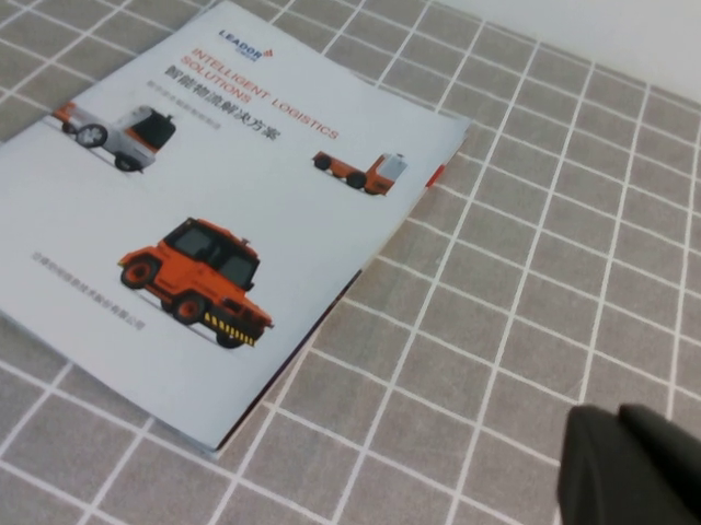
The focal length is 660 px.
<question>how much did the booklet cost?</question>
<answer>i can't tell the booklet's price from the photo.</answer>
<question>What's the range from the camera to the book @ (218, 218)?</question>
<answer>I'd estimate 38.5 centimeters.</answer>
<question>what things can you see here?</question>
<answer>there's a white booklet with pictures of vehicles on it, a grey surface with a white grid, and a dark gripper part in the corner.</answer>
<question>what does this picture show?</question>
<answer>a white leador brochure about intelligent logistics solutions, with orange vehicles on its cover, lies on a grey surface with white grid lines, with part of a dark gripper at the bottom right.</answer>
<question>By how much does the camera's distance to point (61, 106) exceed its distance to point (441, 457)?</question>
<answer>Estimated 8.1 centimeters.</answer>
